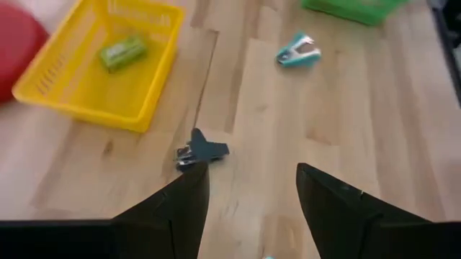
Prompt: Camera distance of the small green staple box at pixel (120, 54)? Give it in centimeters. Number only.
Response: 28.8

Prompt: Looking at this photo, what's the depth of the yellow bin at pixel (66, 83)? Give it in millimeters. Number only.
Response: 249

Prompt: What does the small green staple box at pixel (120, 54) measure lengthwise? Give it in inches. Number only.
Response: 2.2

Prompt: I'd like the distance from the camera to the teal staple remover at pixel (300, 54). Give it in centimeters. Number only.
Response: 32.3

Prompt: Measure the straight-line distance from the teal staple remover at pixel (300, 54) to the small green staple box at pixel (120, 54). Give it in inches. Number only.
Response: 9.3

